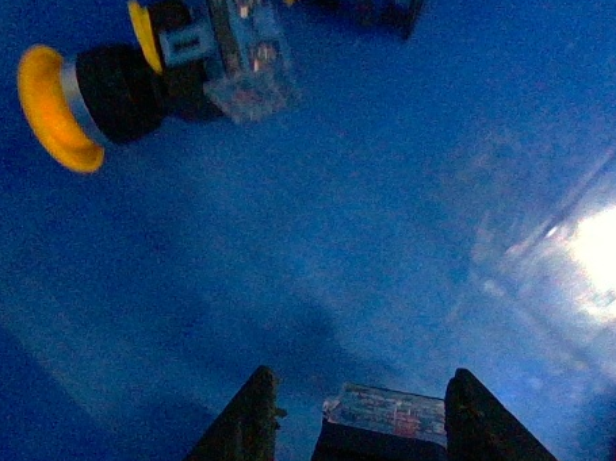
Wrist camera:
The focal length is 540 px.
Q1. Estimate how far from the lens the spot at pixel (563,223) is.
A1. about 6.1 inches

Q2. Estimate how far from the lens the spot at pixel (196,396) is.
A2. about 6.7 inches

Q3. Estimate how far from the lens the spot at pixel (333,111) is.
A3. about 6.7 inches

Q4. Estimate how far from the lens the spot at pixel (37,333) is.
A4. about 7.2 inches

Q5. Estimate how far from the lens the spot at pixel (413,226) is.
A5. about 6.4 inches

